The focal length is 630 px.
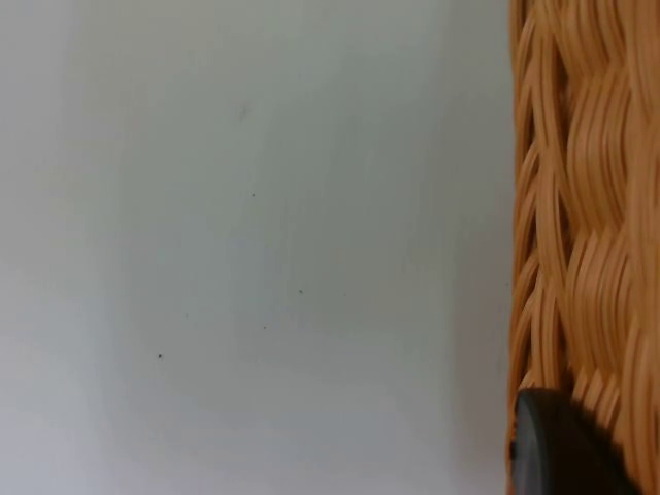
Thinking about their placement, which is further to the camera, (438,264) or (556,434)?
(438,264)

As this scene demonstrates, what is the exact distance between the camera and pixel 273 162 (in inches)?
9.59

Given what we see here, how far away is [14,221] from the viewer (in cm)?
21.2

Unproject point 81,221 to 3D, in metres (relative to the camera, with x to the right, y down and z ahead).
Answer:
(-0.087, -0.013, 0.220)

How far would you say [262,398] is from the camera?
24.4cm

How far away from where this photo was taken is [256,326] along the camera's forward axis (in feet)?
0.80

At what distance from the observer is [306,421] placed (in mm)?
250

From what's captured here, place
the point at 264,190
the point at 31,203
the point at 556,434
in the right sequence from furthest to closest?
the point at 264,190 → the point at 31,203 → the point at 556,434

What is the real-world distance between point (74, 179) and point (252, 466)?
0.405 feet

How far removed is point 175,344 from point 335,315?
2.48 inches

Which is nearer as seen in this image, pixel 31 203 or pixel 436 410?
pixel 31 203

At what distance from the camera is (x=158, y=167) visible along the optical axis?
228 millimetres

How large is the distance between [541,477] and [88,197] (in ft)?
0.57

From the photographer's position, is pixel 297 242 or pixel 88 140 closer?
pixel 88 140

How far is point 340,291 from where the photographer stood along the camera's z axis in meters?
0.25

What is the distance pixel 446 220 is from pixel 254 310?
92 mm

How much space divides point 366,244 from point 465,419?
0.293 ft

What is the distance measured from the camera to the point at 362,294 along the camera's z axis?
258 mm

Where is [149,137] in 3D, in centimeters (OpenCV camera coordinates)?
(-6.6, -4.3, 22.7)

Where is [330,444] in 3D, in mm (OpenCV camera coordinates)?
(-1, 75, 254)

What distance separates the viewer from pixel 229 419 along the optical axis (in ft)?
0.79

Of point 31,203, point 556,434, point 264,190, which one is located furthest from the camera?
point 264,190

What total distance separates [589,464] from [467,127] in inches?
7.34
